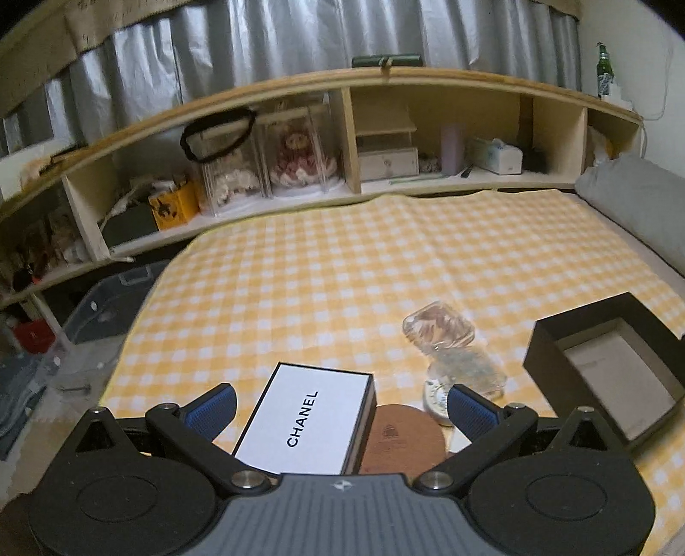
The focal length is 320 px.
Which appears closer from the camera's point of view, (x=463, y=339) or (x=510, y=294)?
(x=463, y=339)

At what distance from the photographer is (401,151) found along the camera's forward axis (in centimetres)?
72.7

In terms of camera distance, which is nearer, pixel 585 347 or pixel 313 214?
pixel 585 347

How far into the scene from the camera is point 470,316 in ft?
1.353

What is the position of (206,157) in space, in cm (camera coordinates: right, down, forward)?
(-30.9, -35.5, 62.4)

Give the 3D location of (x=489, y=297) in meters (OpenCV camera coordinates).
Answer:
(0.217, -0.021, 0.436)

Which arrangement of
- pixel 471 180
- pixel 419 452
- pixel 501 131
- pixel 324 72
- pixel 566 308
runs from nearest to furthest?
pixel 419 452
pixel 566 308
pixel 324 72
pixel 471 180
pixel 501 131

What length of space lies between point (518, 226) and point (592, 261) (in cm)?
17.5

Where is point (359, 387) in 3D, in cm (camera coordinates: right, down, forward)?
(1.6, 6.6, 27.4)

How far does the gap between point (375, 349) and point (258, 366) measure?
142 mm

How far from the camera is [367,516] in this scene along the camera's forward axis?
51 millimetres

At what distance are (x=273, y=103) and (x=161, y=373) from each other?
613mm

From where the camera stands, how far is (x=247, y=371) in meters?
0.363

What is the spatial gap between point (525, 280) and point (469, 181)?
387 millimetres

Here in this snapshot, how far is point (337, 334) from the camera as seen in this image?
404 mm

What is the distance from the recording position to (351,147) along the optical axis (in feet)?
2.022

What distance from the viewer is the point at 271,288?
48.3cm

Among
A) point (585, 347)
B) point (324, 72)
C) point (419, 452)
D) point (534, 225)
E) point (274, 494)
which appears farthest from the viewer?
point (534, 225)

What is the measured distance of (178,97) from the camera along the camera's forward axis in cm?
72.8

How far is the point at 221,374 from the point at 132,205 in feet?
2.017

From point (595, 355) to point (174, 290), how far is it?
2.146 feet

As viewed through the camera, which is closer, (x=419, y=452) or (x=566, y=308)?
(x=419, y=452)

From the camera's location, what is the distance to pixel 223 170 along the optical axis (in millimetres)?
672
